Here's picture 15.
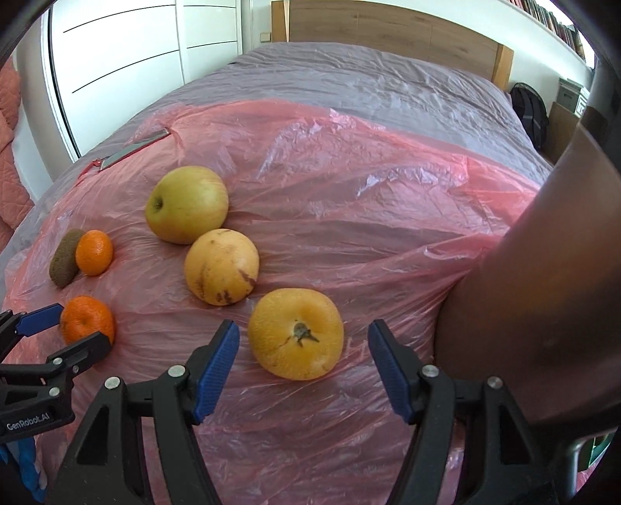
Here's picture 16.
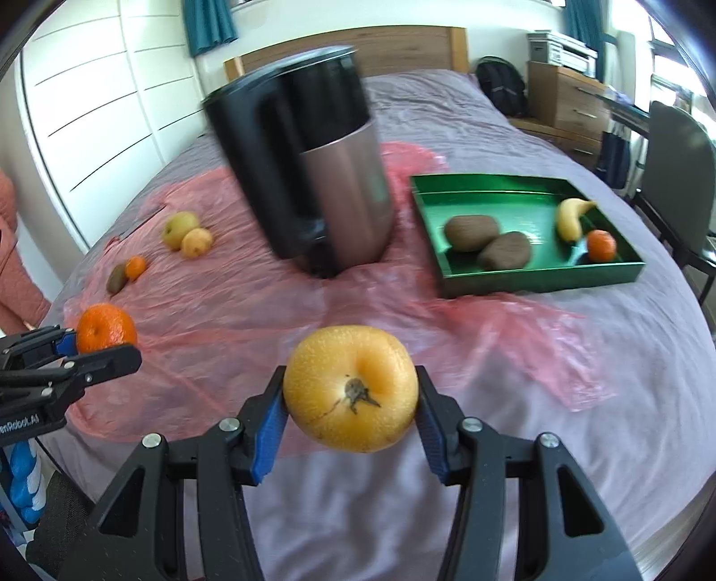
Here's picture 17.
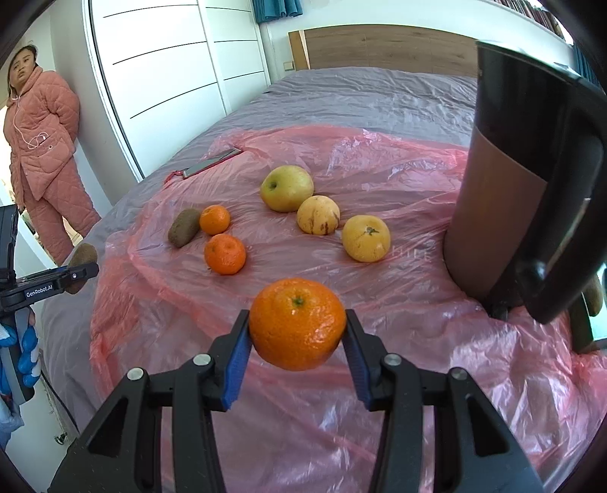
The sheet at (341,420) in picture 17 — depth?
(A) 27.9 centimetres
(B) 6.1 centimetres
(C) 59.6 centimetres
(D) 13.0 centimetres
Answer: (D)
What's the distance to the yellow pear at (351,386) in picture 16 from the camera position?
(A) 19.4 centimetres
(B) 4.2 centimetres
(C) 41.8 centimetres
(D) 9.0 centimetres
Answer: (D)
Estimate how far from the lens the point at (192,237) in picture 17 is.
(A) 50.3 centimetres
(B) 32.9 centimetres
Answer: (B)
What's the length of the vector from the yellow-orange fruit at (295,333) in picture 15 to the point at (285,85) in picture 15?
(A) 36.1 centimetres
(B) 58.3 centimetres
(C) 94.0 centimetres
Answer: (B)
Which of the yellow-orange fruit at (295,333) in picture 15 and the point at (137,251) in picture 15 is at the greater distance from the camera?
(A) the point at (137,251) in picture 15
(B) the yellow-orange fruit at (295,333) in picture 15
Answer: (A)
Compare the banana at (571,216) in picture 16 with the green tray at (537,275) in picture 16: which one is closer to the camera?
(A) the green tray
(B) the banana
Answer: (A)
